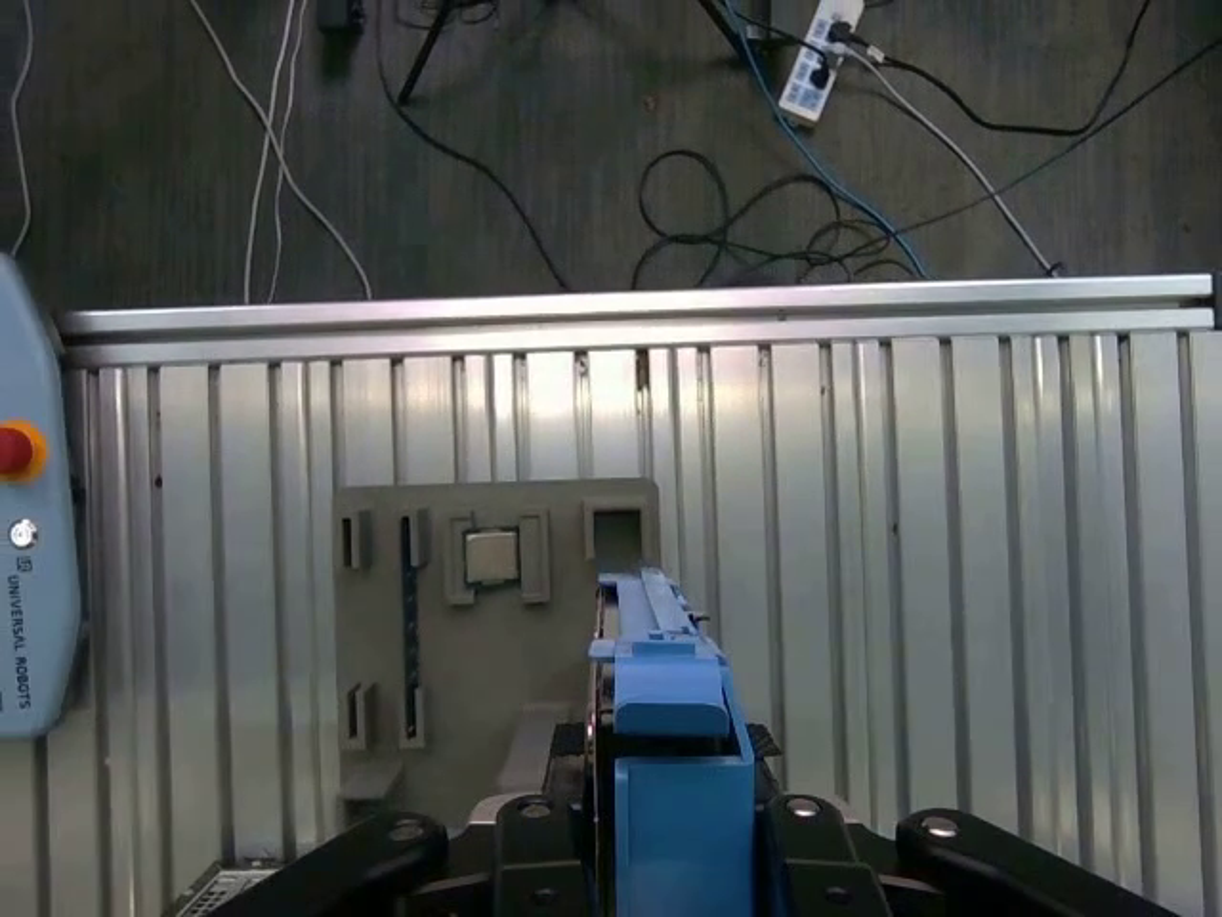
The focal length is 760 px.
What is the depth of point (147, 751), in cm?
48.7
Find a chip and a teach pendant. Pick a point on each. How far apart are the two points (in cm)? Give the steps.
Chip: pixel (493, 556), depth: about 47.5 cm
Teach pendant: pixel (29, 575), depth: about 45.1 cm
Difference across the image: about 27.7 cm
Depth difference = 47.5 - 45.1 = 2.4 cm
Distance = sqrt(difference across the image^2 + depth difference^2) = sqrt(27.7^2 + 2.4^2) = 27.8 cm
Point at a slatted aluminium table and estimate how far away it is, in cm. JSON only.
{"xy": [953, 575], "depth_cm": 49.6}
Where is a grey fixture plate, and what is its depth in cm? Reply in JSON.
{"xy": [497, 629], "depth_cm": 48.1}
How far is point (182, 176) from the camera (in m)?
1.349
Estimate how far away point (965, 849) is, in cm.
10.4
